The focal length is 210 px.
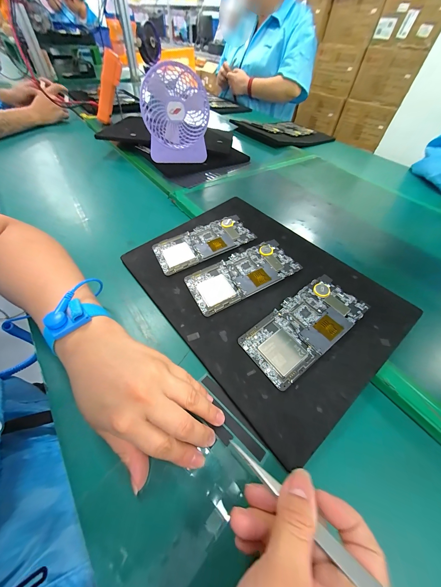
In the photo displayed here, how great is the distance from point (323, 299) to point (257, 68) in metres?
1.243

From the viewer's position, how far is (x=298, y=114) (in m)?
1.222

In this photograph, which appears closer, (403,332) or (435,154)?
(403,332)

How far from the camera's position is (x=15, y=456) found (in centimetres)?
21.6

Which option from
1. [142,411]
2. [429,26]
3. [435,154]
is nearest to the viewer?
[142,411]

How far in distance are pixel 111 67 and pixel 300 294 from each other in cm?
80.7

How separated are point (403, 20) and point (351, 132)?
0.366 meters

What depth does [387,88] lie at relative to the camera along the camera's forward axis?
0.893m

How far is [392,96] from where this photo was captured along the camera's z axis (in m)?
0.898

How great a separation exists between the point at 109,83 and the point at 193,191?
19.56 inches

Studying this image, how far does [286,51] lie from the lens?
0.851 m

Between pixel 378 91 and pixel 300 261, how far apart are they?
117.3 centimetres

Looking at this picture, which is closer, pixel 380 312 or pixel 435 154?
pixel 380 312

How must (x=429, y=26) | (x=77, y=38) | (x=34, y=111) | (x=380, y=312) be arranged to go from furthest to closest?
1. (x=77, y=38)
2. (x=429, y=26)
3. (x=34, y=111)
4. (x=380, y=312)

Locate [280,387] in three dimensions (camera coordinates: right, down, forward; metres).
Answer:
(0.062, 0.098, 0.220)

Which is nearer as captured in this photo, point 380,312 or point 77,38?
point 380,312

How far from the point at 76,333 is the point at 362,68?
4.817 feet

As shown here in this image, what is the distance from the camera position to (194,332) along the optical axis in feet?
0.864

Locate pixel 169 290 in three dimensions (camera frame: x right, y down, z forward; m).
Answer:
(-0.072, -0.004, 0.302)

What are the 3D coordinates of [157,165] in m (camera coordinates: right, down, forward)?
(-0.156, -0.317, 0.524)

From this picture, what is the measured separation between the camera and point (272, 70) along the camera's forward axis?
92.6 centimetres

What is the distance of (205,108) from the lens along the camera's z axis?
1.548ft

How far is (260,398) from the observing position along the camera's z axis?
0.218 m
